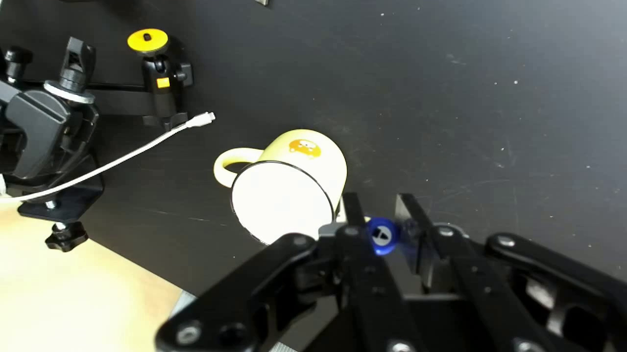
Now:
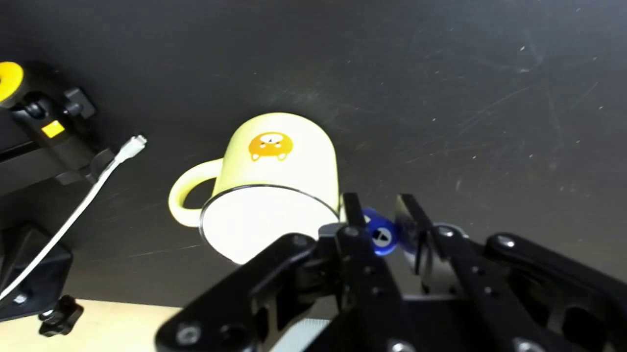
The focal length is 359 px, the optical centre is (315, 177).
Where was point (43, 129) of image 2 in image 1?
[157, 79]
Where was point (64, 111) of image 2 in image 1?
[174, 75]
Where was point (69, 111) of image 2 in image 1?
[177, 76]
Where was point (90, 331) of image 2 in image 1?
[74, 268]
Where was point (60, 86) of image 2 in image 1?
[177, 59]
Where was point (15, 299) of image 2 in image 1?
[47, 203]
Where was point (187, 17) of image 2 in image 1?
[286, 46]
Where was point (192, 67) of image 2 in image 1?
[273, 78]
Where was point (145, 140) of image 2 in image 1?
[214, 117]
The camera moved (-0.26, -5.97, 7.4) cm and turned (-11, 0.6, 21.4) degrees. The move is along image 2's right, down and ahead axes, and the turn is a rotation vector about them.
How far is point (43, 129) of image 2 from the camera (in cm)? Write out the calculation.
Same point in image 1: (157, 79)
Lens distortion: small
With the camera's turn undone = (157, 79) rotated by (11, -0.6, -21.4) degrees = (104, 73)
Disparity in x = 104 - 43 = 61 px
Pixels from centre = 104 - 315 = -211 px
Depth = (focal length * move right - pixels from centre * move ahead) / disparity = (359 * (-0.26) - (-211) * 7.4) / 61 = (-93.34 - (-1561.4)) / 61 = 1468.06 / 61 = 24.1 cm
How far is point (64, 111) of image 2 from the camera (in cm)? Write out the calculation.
Same point in image 1: (174, 75)
Lens distortion: small
With the camera's turn undone = (174, 75) rotated by (11, -0.6, -21.4) degrees = (118, 62)
Disparity in x = 118 - 64 = 54 px
Pixels from centre = 118 - 315 = -197 px
Depth = (focal length * move right - pixels from centre * move ahead) / disparity = (359 * (-0.26) - (-197) * 7.4) / 54 = (-93.34 - (-1457.8)) / 54 = 1364.46 / 54 = 25.3 cm
